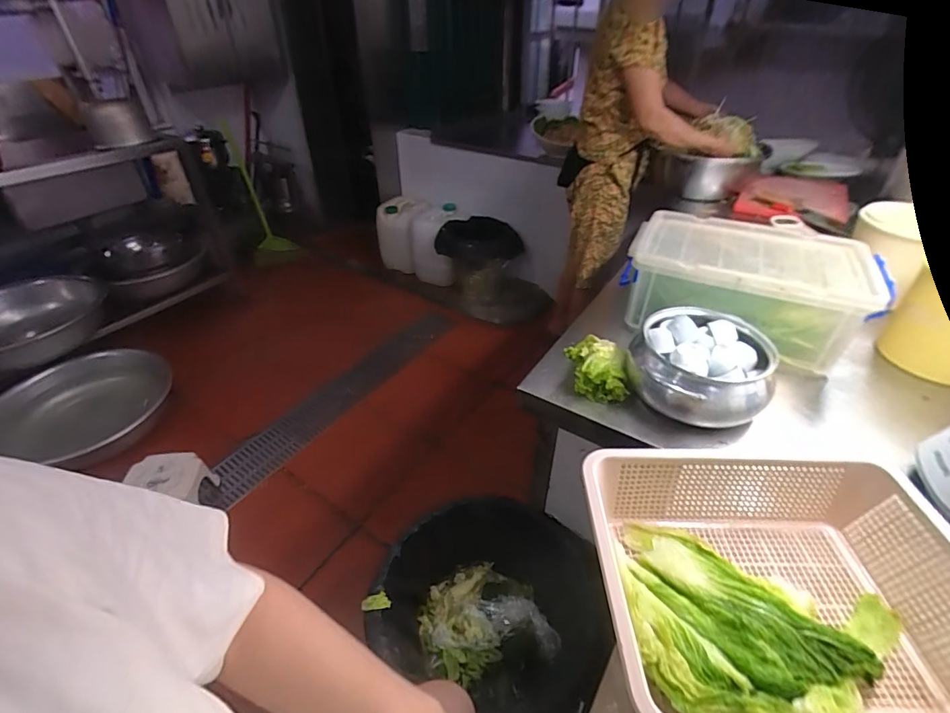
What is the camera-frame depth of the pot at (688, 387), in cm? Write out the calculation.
Opposite edges: (626, 366), (778, 366)
Actual size across the line of sight ≈ 23.8 cm
Size in the image = 778 − 626 = 152 px
Focal length ≈ 450 px
Depth = focal length × actual size ÷ size in the image = 450 × 23.8 ÷ 152 = 70.5 cm
